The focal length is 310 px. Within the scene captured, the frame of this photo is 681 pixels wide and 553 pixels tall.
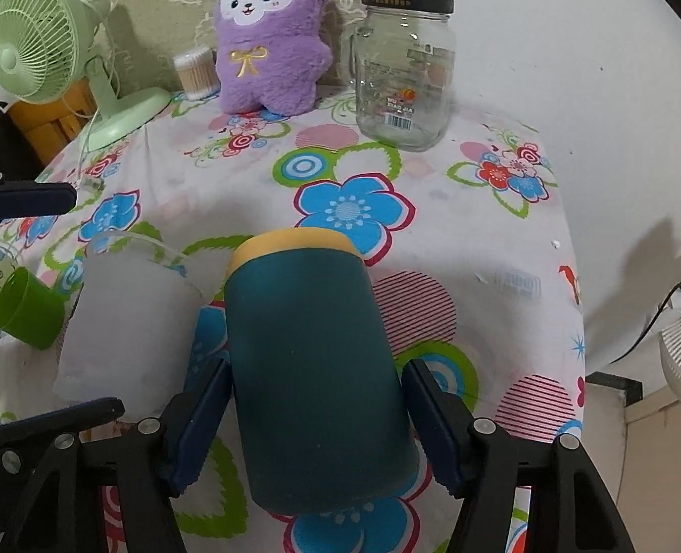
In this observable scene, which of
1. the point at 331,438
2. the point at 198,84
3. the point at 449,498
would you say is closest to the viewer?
the point at 331,438

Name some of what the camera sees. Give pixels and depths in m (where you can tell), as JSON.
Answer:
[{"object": "black lid", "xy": [407, 2]}, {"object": "green fan", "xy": [46, 40]}, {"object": "purple plush", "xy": [269, 30], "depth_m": 0.231}, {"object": "small green cup", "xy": [28, 312]}, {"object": "swab tub", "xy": [196, 73], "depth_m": 0.337}]

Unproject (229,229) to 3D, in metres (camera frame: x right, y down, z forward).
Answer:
(-0.079, -0.034, 0.211)

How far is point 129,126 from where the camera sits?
0.331 metres

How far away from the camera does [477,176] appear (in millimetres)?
240

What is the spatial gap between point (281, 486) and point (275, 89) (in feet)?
1.085

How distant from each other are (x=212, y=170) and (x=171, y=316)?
18.2cm

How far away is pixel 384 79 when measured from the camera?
0.208 meters

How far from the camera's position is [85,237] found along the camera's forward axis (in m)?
0.218

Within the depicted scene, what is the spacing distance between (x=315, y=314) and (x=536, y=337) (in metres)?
0.140

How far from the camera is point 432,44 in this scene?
0.177m

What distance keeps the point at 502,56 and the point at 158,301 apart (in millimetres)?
406

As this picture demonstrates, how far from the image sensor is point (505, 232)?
0.204 metres

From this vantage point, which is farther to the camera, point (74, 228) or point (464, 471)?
point (74, 228)

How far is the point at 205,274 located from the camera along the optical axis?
189 millimetres

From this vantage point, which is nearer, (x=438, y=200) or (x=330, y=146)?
(x=438, y=200)

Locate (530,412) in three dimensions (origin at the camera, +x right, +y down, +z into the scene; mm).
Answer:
(106, 73, 135)

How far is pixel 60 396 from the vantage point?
8.2cm
